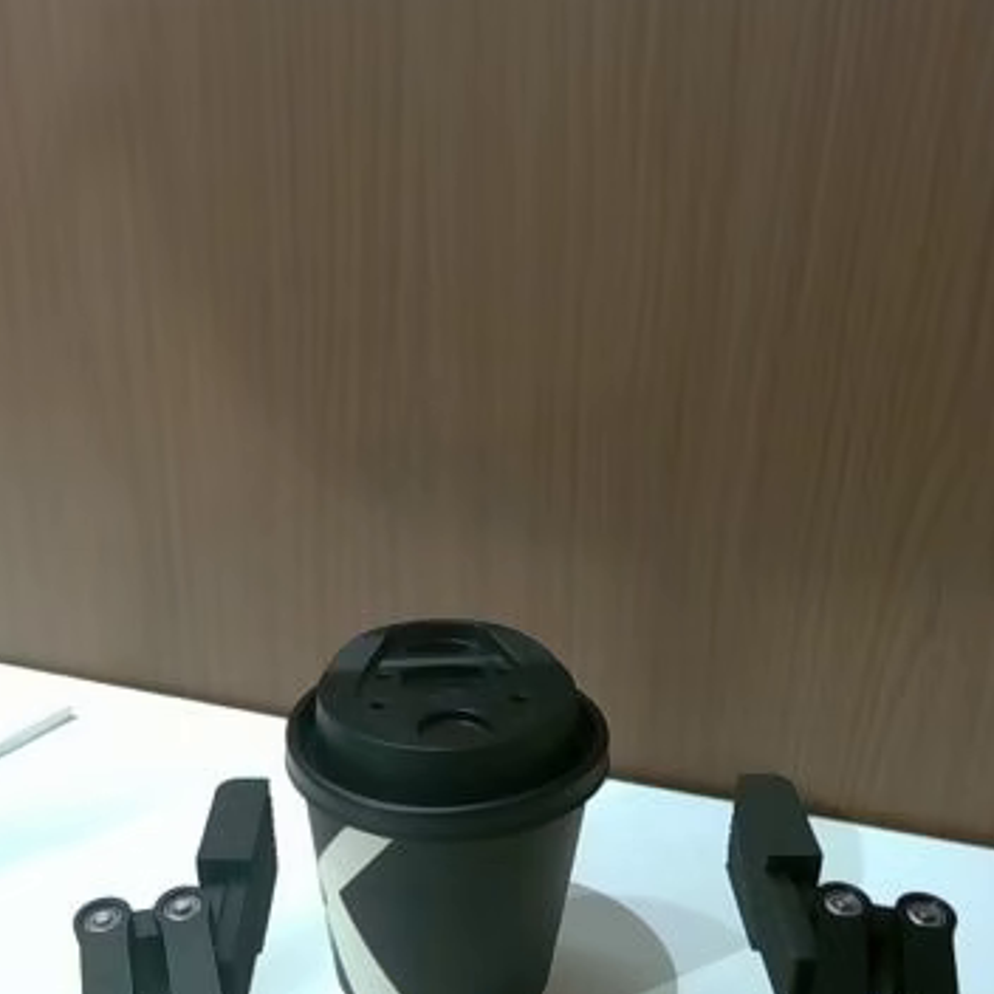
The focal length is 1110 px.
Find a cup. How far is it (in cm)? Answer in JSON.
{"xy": [444, 746], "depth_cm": 27.4}
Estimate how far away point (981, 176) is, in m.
0.343
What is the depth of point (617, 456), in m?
0.414
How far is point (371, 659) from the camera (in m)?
0.318
